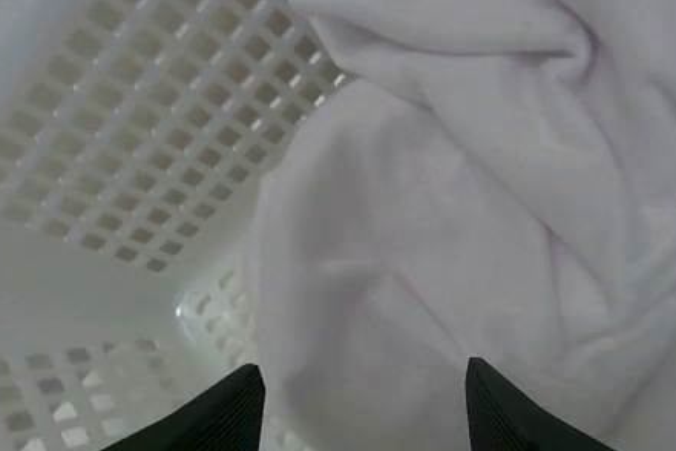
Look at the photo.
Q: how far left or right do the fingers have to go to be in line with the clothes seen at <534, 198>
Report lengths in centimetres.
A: Right: 4.7 centimetres
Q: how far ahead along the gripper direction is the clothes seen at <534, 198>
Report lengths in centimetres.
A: 4.5 centimetres
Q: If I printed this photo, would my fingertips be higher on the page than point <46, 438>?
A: Yes
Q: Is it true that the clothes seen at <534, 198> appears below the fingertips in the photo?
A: No
